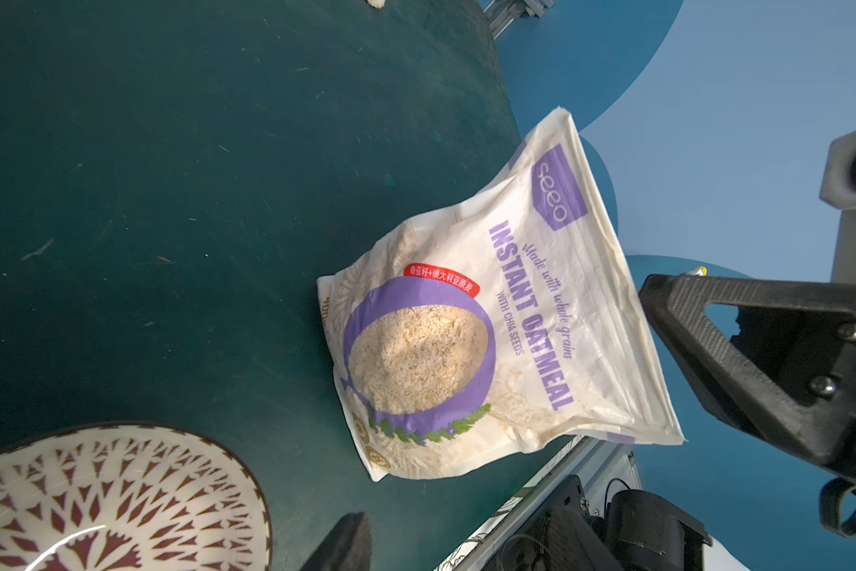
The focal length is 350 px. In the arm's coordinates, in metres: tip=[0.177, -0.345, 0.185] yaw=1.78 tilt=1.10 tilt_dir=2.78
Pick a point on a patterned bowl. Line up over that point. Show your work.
Patterned bowl: at (111, 512)
Where the gripper would land: (247, 485)
Gap right in the picture ≈ -0.059 m
Gap up in the picture ≈ -0.007 m
Picture right, in the arm's axes = (cos(yaw), sin(yaw)) = (cos(1.78), sin(1.78)) = (-0.208, 0.978)
Picture up, in the arm's axes = (-sin(yaw), cos(yaw)) = (-0.978, -0.208)
Move = gap right * picture right + gap up * picture up = -0.059 * (-0.208, 0.978) + (-0.007) * (-0.978, -0.208) = (0.019, -0.056) m
New position = tip + move = (0.177, -0.345) + (0.019, -0.056) = (0.196, -0.401) m
Length of the move = sqrt(0.019^2 + (-0.056)^2) = 0.059 m
Lined up before the move (within 0.02 m)? 0.059 >= 0.02, so no
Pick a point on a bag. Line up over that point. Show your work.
Bag: at (490, 338)
Where the gripper would land: (247, 485)
Gap right in the picture ≈ 0.060 m
Gap up in the picture ≈ 0.068 m
Picture right, in the arm's axes = (cos(yaw), sin(yaw)) = (cos(1.78), sin(1.78)) = (-0.208, 0.978)
Picture up, in the arm's axes = (-sin(yaw), cos(yaw)) = (-0.978, -0.208)
Move = gap right * picture right + gap up * picture up = 0.060 * (-0.208, 0.978) + 0.068 * (-0.978, -0.208) = (-0.079, 0.045) m
New position = tip + move = (0.177, -0.345) + (-0.079, 0.045) = (0.098, -0.300) m
Length of the move = sqrt((-0.079)^2 + 0.045^2) = 0.091 m
Lined up before the move (within 0.02 m)? 0.091 >= 0.02, so no
